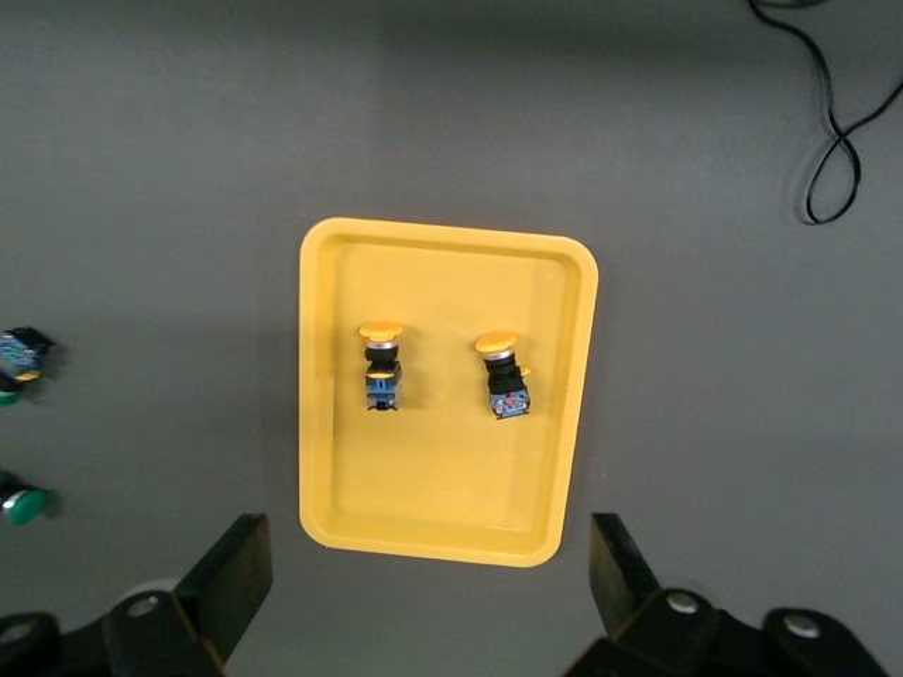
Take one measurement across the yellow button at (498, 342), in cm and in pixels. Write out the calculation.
True size ≈ 3.6 cm
Opposite edges: (477, 342), (515, 342)
Size in the image = 515 − 477 = 38 px
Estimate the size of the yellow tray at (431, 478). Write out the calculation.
True size ≈ 26.6 cm
Opposite edges: (299, 379), (580, 405)
Size in the image = √((580 − 299)² + (405 − 379)²) = 282 px
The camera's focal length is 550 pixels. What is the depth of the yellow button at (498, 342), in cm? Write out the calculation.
Distance from the camera = focal length × true size ÷ size in the image = 550 × 3.6 ÷ 38 = 52.1 cm
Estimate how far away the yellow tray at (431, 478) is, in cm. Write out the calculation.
Distance from the camera = focal length × true size ÷ size in the image = 550 × 26.6 ÷ 282 = 51.9 cm
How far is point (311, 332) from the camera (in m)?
0.506
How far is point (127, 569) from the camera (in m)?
0.621
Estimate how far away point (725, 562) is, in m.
0.573
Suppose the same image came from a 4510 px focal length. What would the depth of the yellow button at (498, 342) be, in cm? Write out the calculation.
Distance from the camera = focal length × true size ÷ size in the image = 4510 × 3.6 ÷ 38 = 427.3 cm
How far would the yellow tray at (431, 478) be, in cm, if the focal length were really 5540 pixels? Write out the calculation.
Distance from the camera = focal length × true size ÷ size in the image = 5540 × 26.6 ÷ 282 = 522.6 cm
